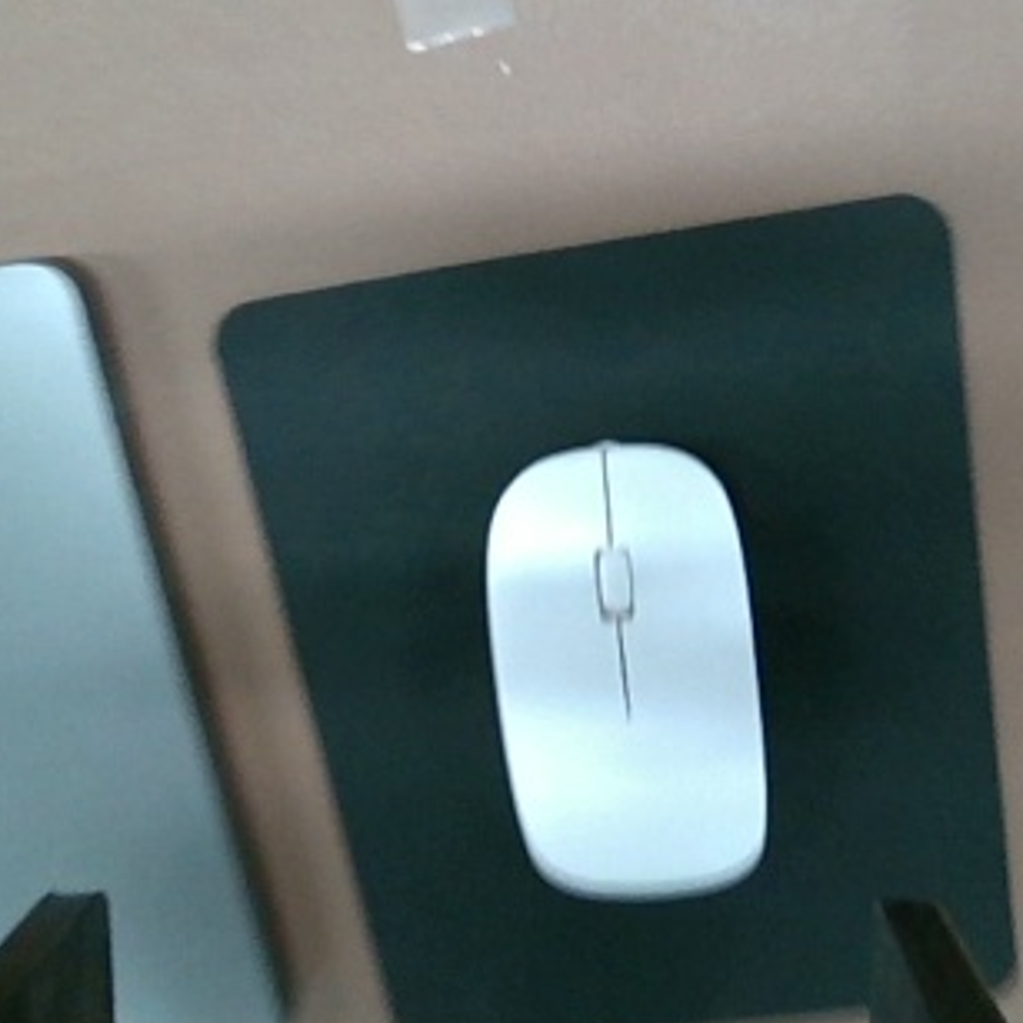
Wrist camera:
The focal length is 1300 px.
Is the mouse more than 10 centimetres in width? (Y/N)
N
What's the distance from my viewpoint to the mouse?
~28.5 centimetres
